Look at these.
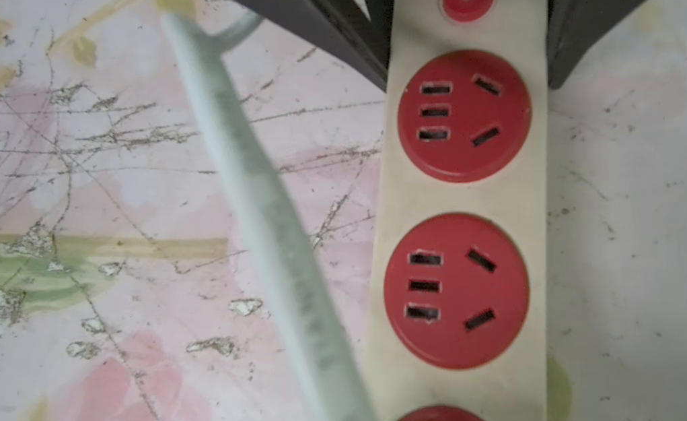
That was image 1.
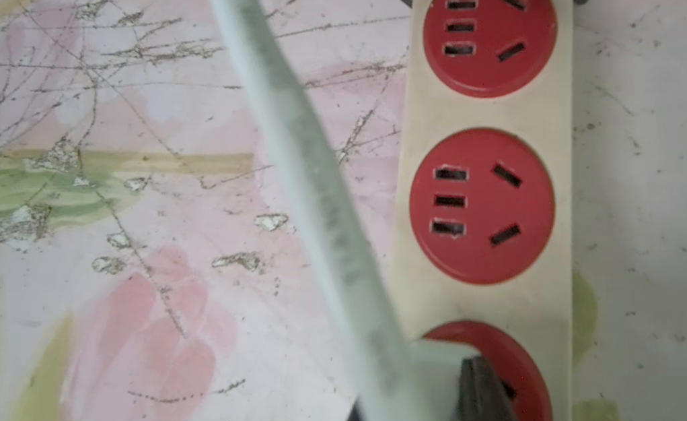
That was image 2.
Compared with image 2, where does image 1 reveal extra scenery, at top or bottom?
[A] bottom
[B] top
B
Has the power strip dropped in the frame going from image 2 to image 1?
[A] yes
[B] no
A
